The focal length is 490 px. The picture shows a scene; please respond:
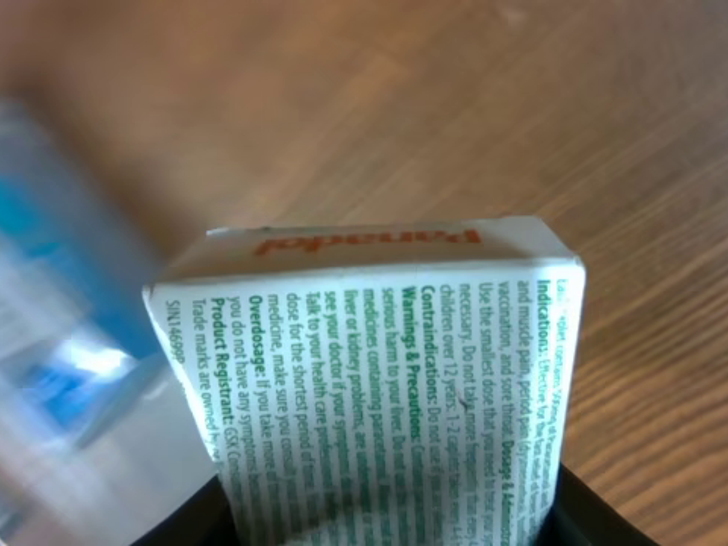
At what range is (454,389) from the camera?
59 mm

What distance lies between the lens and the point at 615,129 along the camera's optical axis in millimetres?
167

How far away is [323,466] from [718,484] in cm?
20.5

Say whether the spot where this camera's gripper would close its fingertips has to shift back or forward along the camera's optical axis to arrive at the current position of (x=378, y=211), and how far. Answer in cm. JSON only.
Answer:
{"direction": "forward", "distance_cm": 10.6}

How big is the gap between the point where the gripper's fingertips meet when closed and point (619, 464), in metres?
0.15

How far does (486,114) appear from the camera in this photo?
0.18m

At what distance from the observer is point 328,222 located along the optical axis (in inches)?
8.18

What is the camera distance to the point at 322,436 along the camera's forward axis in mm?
62

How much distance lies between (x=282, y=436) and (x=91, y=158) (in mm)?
219

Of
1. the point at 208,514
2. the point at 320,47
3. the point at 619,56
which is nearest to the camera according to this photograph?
the point at 208,514

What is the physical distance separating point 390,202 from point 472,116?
0.05 m

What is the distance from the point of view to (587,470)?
0.20 meters

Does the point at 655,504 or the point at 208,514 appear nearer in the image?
the point at 208,514

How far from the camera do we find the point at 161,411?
264 millimetres

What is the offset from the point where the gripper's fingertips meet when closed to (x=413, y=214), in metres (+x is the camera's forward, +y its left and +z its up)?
(0.102, -0.012, 0.058)

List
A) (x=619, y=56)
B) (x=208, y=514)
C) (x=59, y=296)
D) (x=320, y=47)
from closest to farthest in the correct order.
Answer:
(x=208, y=514), (x=619, y=56), (x=320, y=47), (x=59, y=296)

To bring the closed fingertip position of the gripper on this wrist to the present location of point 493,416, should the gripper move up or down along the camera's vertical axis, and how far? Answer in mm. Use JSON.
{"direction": "up", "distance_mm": 17}

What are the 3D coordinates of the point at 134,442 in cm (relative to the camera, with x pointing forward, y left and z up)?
(27.5, 12.3, -9.1)

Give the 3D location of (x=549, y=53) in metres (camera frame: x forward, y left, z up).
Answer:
(0.167, -0.065, 0.077)

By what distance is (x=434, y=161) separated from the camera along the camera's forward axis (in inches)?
7.43

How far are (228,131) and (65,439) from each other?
0.16m

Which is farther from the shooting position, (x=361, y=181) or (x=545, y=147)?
(x=361, y=181)

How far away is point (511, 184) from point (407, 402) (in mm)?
141

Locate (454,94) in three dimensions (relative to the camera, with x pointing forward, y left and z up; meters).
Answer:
(0.180, -0.034, 0.066)

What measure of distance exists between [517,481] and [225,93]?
19.2 centimetres

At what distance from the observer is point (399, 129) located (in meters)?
0.19

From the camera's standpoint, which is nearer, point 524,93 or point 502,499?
point 502,499
